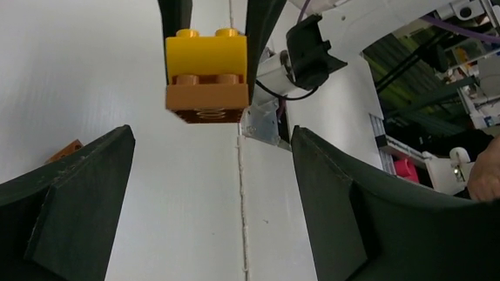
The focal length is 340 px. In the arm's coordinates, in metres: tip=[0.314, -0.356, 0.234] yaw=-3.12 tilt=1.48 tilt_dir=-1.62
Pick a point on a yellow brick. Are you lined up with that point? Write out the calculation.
Yellow brick: pixel (206, 55)
Going straight down, the gripper lands at: (49, 225)
Error right in the picture ≈ -0.021 m (as if seen from straight overhead; perspective puts the point's pixel right of the landing spot)
Error up in the picture ≈ 0.020 m
Picture right, in the arm's axes = (cos(yaw), sin(yaw)) = (cos(-3.12), sin(-3.12)) = (-1.000, -0.022)
Picture up, in the arm's axes = (-sin(yaw), cos(yaw)) = (0.022, -1.000)
Move = error right · picture right + error up · picture up = -0.021 · (-1.000, -0.022) + 0.020 · (0.022, -1.000) = (0.021, -0.020) m
Goal = tip + move = (0.314, -0.356) + (0.021, -0.020) = (0.335, -0.376) m
Length of the move = √(0.021² + (-0.020)²) = 0.029 m
Lined up (within 0.02 m)? 0.029 ≥ 0.02, so no
